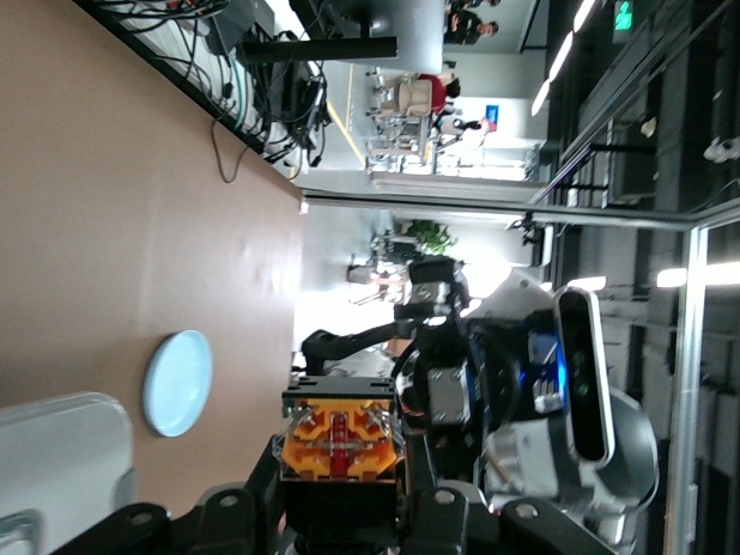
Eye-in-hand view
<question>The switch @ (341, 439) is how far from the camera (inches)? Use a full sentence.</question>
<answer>Relative to the camera, the switch @ (341, 439) sits at a depth of 5.5 in.</answer>
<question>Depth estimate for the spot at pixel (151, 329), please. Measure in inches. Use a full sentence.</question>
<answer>Along the camera's viewing axis, the spot at pixel (151, 329) is 29.4 in out.</answer>
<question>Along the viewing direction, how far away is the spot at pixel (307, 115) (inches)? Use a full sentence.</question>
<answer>The depth of the spot at pixel (307, 115) is 47.1 in.</answer>
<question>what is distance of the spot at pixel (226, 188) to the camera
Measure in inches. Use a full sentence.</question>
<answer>The camera's distance to the spot at pixel (226, 188) comes out to 38.1 in.</answer>
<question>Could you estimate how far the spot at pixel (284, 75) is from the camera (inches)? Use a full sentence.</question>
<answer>From the lens, the spot at pixel (284, 75) is about 43.3 in away.</answer>
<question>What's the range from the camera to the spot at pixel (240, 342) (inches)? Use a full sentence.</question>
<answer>Along the camera's viewing axis, the spot at pixel (240, 342) is 42.8 in out.</answer>
